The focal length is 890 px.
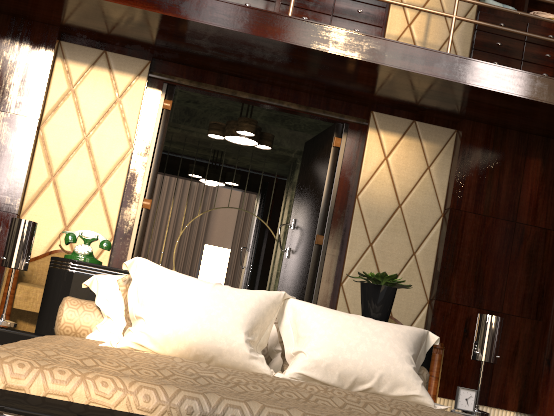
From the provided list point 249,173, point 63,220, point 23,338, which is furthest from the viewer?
point 249,173

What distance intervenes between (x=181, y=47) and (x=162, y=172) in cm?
219

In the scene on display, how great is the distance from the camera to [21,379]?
142 centimetres

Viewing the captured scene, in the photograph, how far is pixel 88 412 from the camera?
1.31 metres

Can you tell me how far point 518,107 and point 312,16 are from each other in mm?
1496

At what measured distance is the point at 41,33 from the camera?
18.2ft

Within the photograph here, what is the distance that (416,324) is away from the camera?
5830 millimetres

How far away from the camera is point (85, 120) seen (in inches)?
221

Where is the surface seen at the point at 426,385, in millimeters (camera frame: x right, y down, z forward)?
(552, 657, 3296)

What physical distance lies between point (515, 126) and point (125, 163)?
101 inches

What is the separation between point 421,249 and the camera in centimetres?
590

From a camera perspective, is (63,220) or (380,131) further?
(380,131)

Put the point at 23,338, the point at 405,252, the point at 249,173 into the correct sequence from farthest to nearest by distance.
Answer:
the point at 249,173, the point at 405,252, the point at 23,338

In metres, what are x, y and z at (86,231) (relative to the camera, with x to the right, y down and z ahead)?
(-0.75, 0.09, 3.46)

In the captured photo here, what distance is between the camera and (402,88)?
557 centimetres

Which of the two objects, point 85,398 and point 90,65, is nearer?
point 85,398

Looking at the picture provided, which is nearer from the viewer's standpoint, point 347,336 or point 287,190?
point 347,336

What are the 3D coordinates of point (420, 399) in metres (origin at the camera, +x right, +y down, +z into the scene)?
(0.43, 0.58, 2.70)

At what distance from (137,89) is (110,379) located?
4.41 meters

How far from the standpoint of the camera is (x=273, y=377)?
2.46 m

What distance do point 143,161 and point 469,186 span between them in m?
2.15

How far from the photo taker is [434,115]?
602cm

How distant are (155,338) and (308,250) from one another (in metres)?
3.49
